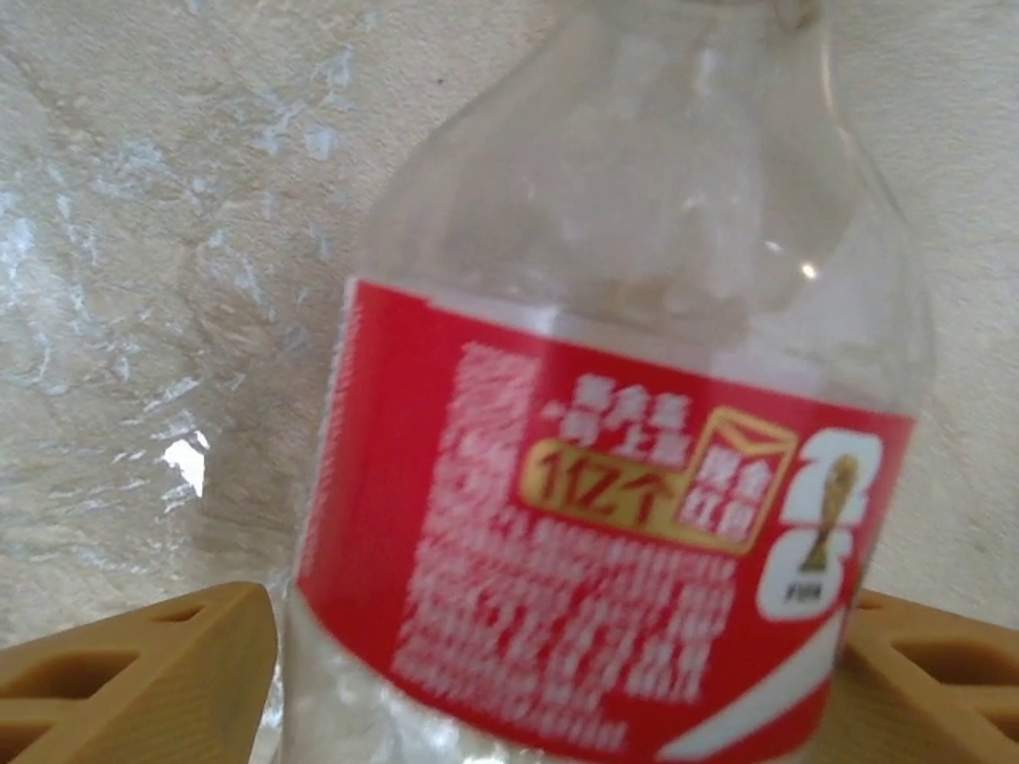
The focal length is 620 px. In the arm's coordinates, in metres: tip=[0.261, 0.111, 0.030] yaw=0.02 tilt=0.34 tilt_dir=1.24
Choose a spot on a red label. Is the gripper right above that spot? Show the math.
Red label: pixel (596, 553)
Spot straight below the gripper: (496, 559)
Offset right in the picture ≈ 0.002 m
Offset up in the picture ≈ 0.024 m
Picture right, in the arm's axes = (cos(yaw), sin(yaw)) = (cos(0.02), sin(0.02)) = (1.000, 0.020)
Picture up, in the arm's axes = (-sin(yaw), cos(yaw)) = (-0.020, 1.000)
Move = offset right × picture right + offset up × picture up = 0.002 × (1.000, 0.020) + 0.024 × (-0.020, 1.000) = (0.002, 0.024) m
New position = tip + move = (0.261, 0.111) + (0.002, 0.024) = (0.263, 0.135) m
Length of the move = √(0.002² + 0.024²) = 0.024 m
Lined up (within 0.02 m)? 0.024 ≥ 0.02, so no
